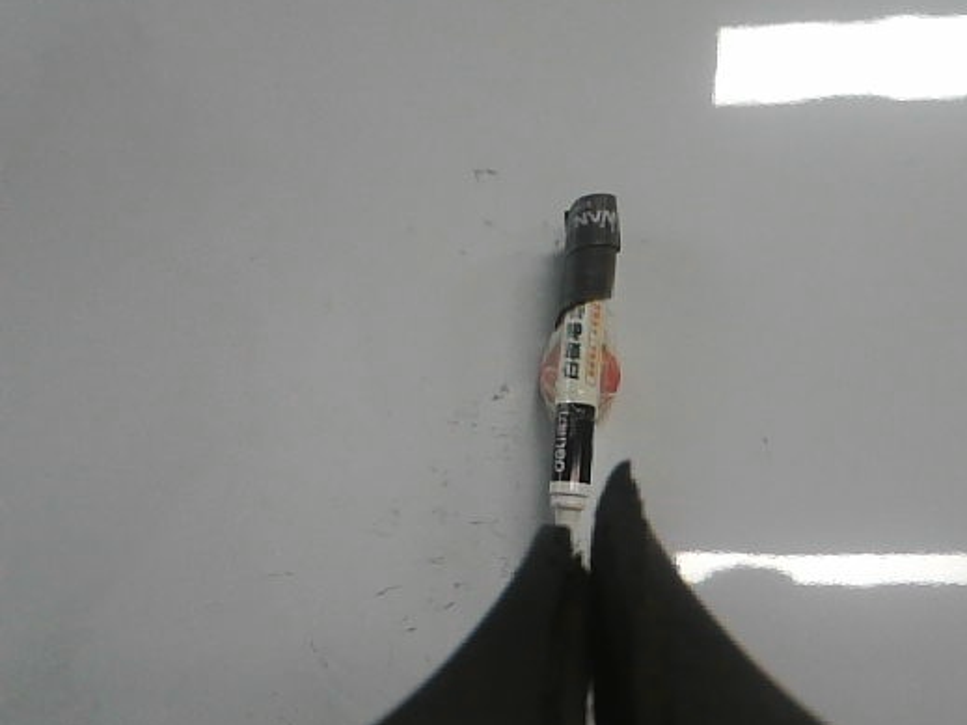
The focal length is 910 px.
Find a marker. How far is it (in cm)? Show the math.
Position in the image: (593, 230)
Opposite edges: (580, 515), (585, 196)
Apparent size = √((585 − 580)² + (515 − 196)²) = 319 px
Physical size ≈ 11.6 cm
Distance from the camera = focal length × physical size / apparent size = 910 × 11.6 / 319 = 33.1 cm
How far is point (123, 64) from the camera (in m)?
0.385
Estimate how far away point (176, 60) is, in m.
0.385
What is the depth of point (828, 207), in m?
0.363
